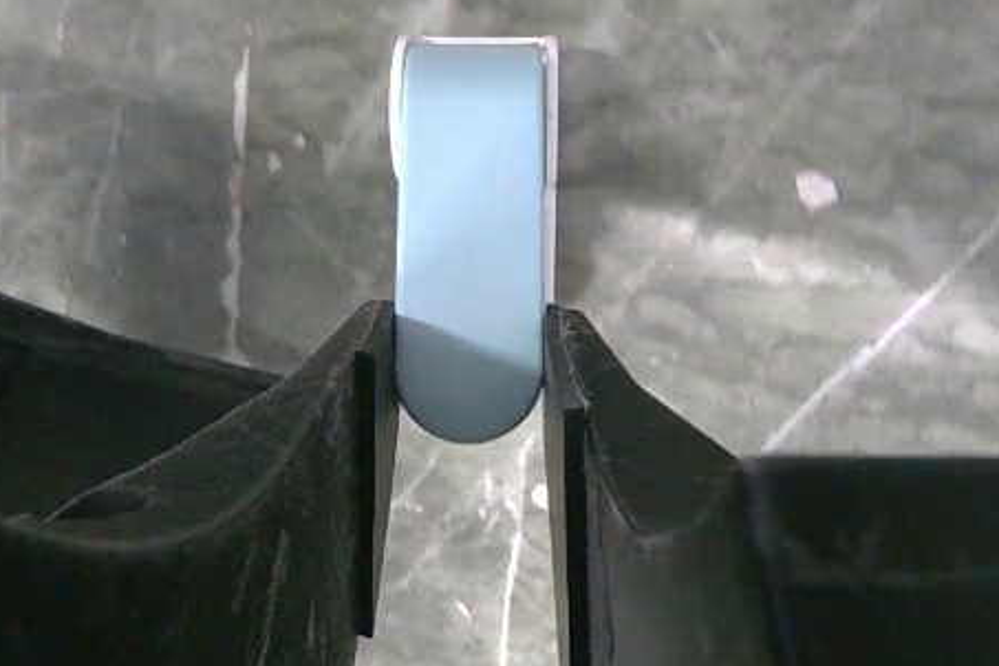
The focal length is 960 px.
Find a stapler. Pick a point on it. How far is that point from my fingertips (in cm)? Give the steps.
Where the fingertips would meet: pixel (476, 327), depth ≈ 14.9 cm
Stapler: pixel (468, 201), depth ≈ 13.7 cm
Forward = object depth - fingertip depth = 13.7 - 14.9 = -1.2 cm
Right of the fingertips ≈ -0.1 cm
Down from the fingertips ≈ -1.9 cm
Distance = √(forward² + right² + down²) = √((-1.2)² + (-0.1)² + (-1.9)²) = 2.2 cm
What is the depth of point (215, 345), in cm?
23.5
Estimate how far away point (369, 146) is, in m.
0.198
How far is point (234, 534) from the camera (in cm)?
6.2
